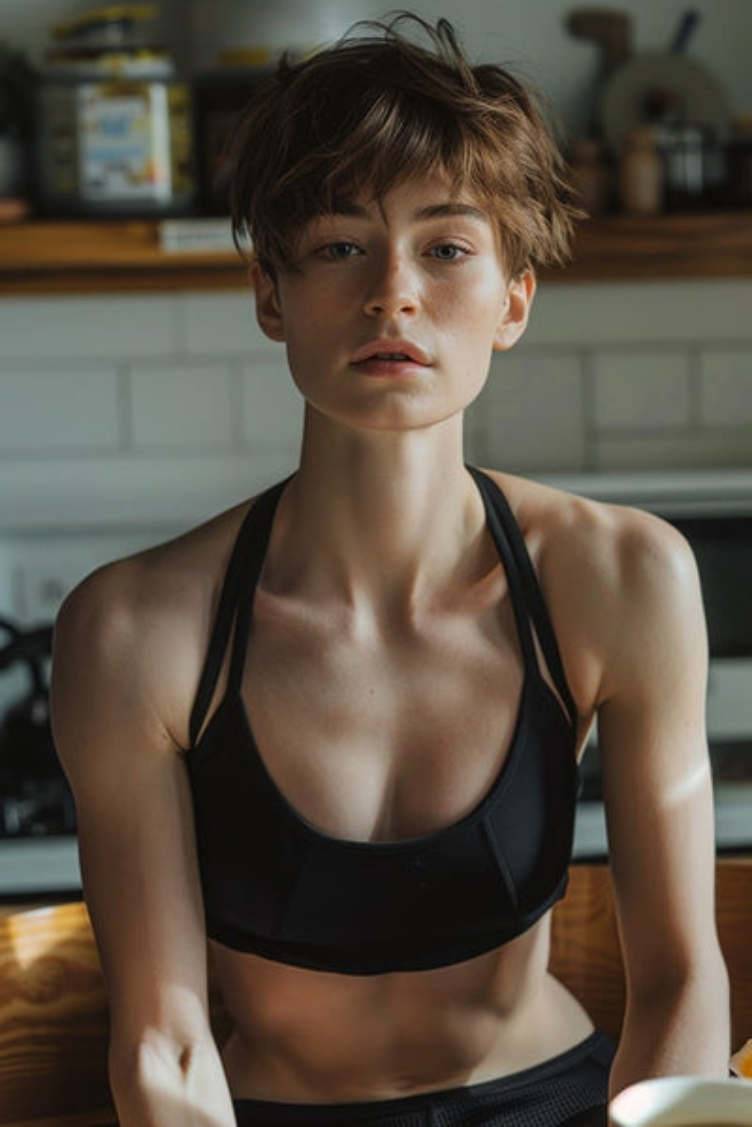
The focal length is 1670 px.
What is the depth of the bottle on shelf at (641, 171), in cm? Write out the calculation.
Opposite edges: (641, 127), (641, 215)
Actual size ≈ 11.8 cm
Size in the image = 215 - 127 = 88 px
Depth = focal length · actual size / size in the image = 1670 · 11.8 / 88 = 223.9 cm
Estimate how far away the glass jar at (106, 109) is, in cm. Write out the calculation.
Opposite edges: (115, 5), (115, 214)
Actual size ≈ 26.7 cm
Size in the image = 214 - 5 = 209 px
Depth = focal length · actual size / size in the image = 1670 · 26.7 / 209 = 213.3 cm
